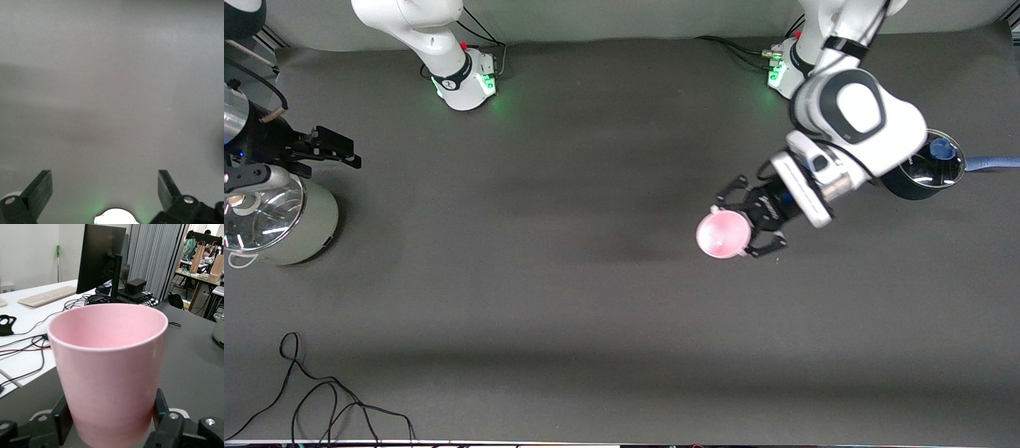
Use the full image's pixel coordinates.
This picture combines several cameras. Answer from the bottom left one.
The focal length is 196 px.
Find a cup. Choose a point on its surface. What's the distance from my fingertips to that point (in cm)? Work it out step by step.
Where the fingertips would meet: at (114, 406), depth ≈ 16.4 cm
Cup: at (110, 361), depth ≈ 8.6 cm
Forward = object depth − fingertip depth = 8.6 − 16.4 = -7.8 cm
Right of the fingertips ≈ 0.3 cm
Down from the fingertips ≈ -5.0 cm
Straight-line distance = √(forward² + right² + down²) = √((-7.8)² + 0.3² + (-5.0)²) = 9.3 cm
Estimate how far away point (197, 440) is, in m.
0.102
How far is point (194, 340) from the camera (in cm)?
106.1
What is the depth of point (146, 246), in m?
2.459
